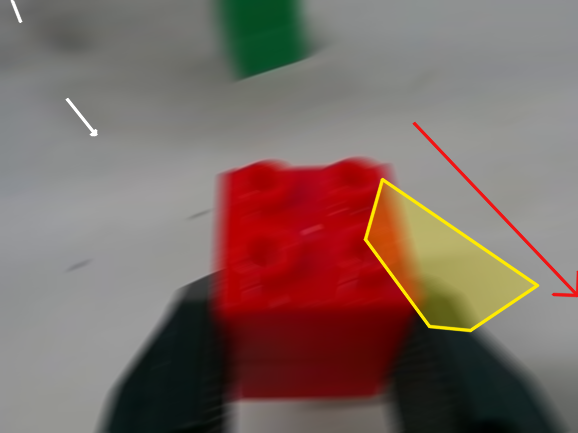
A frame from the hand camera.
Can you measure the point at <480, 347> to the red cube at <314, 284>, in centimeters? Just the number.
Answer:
2.5
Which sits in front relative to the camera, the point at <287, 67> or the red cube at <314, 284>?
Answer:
red cube at <314, 284>
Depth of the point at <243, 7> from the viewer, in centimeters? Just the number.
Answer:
18.2
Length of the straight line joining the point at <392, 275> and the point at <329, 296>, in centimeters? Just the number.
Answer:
1.1
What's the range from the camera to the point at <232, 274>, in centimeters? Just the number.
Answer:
7.4
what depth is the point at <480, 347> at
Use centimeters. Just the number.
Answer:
6.8
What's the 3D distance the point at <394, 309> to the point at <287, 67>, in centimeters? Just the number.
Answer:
15.5
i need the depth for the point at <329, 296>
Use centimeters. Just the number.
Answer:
7.2
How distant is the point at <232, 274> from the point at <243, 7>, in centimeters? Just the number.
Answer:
14.0
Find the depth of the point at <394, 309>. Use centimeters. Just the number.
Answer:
7.3
